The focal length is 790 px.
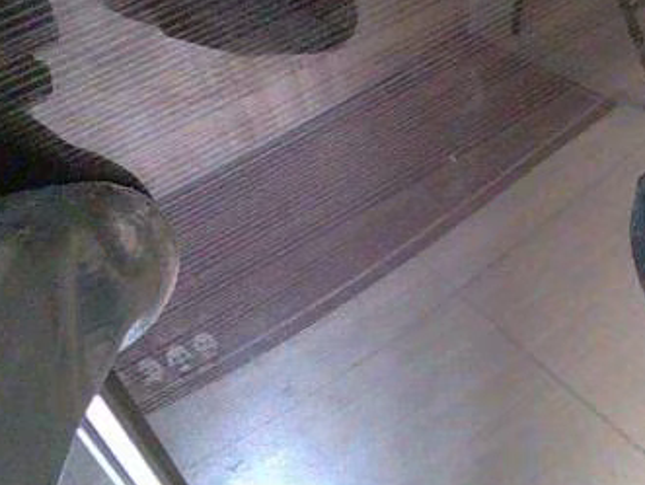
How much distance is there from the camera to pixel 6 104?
0.10m

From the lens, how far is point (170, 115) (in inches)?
4.63

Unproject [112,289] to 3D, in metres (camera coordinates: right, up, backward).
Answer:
(-0.023, -0.005, -0.086)

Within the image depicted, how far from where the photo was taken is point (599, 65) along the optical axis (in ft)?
0.59

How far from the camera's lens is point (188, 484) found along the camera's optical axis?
0.18 meters

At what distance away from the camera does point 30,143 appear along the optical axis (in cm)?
10.0

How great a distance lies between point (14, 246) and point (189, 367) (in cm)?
8.4

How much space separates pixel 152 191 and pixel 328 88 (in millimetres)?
36

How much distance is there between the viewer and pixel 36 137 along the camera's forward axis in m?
0.10

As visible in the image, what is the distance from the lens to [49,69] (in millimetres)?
97

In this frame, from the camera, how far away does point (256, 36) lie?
0.393 feet

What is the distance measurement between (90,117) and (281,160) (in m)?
0.04

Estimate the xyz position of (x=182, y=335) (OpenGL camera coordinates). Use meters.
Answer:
(-0.026, -0.017, -0.146)

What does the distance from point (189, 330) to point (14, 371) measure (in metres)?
0.08

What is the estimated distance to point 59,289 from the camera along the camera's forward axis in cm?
7.6

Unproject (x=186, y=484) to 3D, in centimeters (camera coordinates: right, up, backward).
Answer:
(-3.0, -5.3, -17.9)
